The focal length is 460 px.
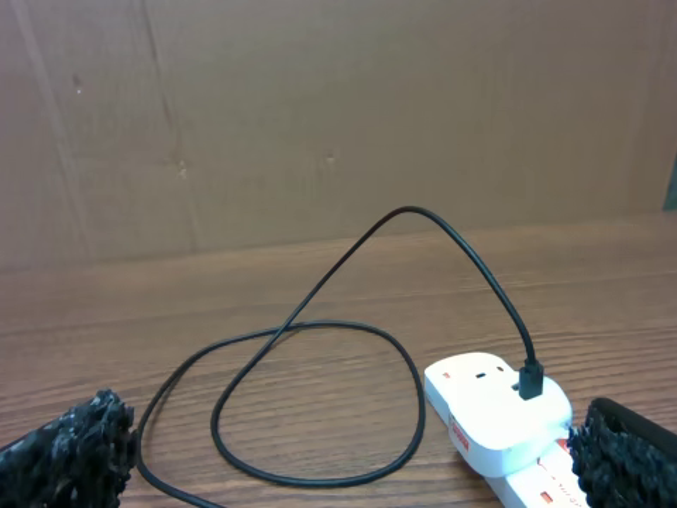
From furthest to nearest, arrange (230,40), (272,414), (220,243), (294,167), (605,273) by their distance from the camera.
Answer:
(220,243) → (294,167) → (230,40) → (605,273) → (272,414)

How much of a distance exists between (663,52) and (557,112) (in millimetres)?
146

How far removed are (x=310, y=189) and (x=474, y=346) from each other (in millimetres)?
314

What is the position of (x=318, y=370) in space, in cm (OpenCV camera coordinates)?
(-1.7, 9.9, 39.2)

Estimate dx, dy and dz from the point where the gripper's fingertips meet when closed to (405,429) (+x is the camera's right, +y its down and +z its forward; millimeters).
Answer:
(43, 91, 230)

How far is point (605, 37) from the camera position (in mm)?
542

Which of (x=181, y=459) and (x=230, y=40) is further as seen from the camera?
(x=230, y=40)

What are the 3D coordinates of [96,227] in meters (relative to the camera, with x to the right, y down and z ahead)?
(-0.325, -0.035, 0.631)

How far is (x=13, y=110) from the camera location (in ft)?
1.871

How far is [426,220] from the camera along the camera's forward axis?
633 millimetres

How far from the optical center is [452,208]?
629mm

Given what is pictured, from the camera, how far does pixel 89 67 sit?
0.552 meters

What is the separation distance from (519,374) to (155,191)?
0.515m

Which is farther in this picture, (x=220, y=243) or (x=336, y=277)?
(x=220, y=243)

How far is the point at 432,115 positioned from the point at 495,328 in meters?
0.294

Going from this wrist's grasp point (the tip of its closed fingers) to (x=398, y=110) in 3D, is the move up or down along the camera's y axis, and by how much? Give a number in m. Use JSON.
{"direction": "up", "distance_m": 0.216}

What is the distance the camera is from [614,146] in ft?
1.959

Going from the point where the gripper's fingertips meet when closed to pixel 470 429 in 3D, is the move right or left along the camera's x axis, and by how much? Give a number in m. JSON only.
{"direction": "right", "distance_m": 0.070}

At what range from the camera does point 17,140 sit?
584 millimetres

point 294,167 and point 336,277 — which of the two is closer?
point 336,277

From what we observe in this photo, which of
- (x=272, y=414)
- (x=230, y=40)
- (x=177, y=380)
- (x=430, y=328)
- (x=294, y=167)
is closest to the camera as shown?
(x=272, y=414)

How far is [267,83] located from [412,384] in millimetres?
397

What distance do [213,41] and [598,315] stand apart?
1.688 ft

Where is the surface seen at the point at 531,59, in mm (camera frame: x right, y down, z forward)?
(240, -241, 553)

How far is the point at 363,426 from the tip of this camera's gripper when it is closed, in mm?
254

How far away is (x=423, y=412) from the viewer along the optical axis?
332mm

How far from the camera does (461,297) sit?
474 mm
